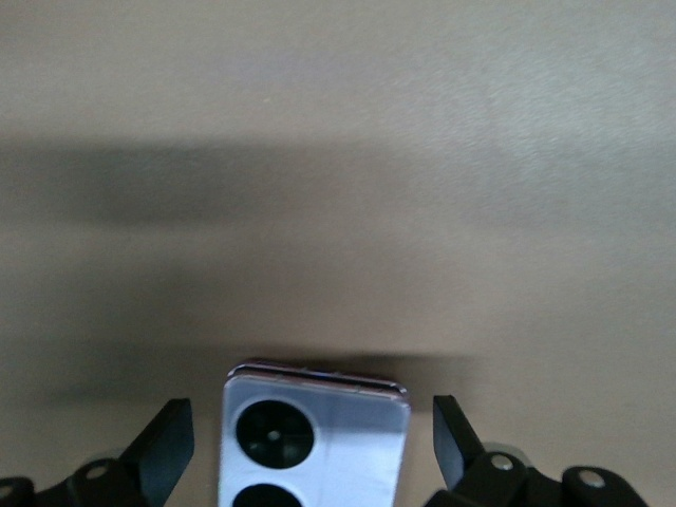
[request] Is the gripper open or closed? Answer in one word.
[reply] Open
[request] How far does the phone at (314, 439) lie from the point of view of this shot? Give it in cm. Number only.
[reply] 16.0
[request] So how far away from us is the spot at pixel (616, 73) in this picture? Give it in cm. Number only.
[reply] 14.0
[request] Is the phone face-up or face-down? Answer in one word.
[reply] Face-down
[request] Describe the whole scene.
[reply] A pale, silvery phone with large round black camera lenses lies on a plain beige-grey surface, partly cut off by the bottom of the photo. The two black fingers of a gripper are on either side of it. Soft, dark bands of shadow stretch across the otherwise bare surface.
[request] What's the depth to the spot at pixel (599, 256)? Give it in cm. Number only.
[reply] 15.5
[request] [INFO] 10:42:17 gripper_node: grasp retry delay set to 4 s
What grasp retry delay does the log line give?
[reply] 4 s
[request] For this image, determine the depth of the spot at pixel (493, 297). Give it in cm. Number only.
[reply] 16.1
